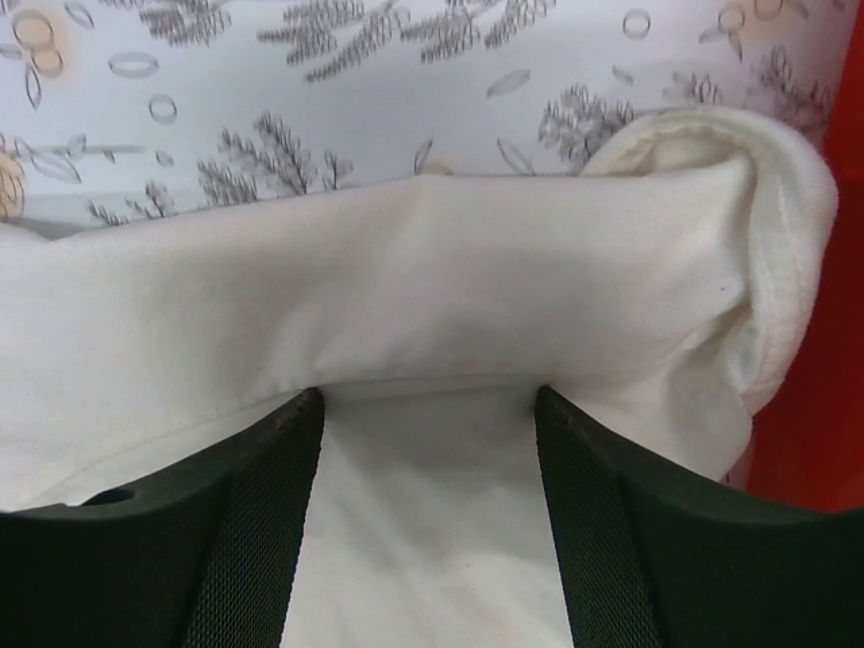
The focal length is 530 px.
- the cloth near 643,284 lateral position vs fingertips (inches): right 2.1
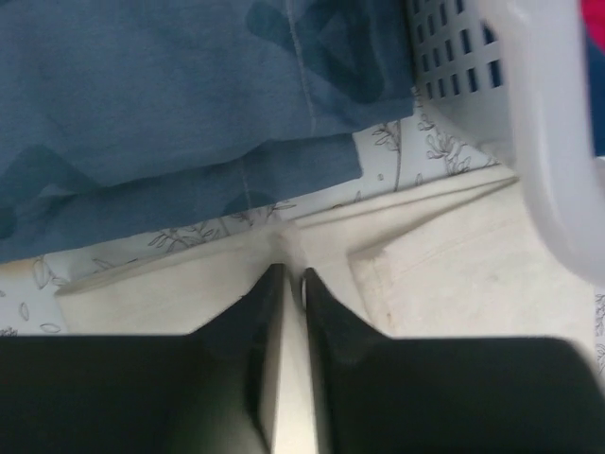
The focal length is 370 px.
- the blue cloth near 149,111 lateral position vs fingertips (inches): left 1.8
